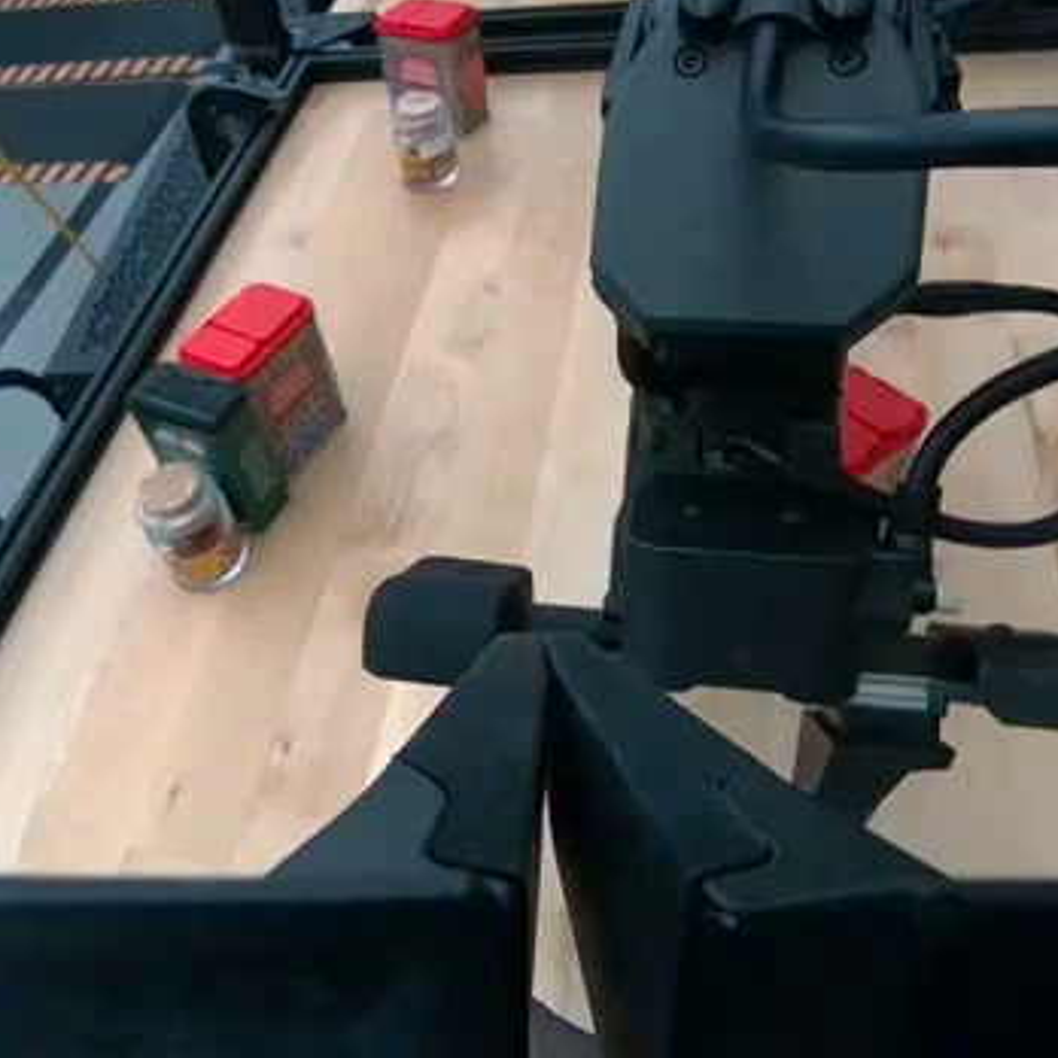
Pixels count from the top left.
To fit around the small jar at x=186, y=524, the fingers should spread 3.7 centimetres.
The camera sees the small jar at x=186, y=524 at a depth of 46.0 centimetres.
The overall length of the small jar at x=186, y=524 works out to 6.5 centimetres.
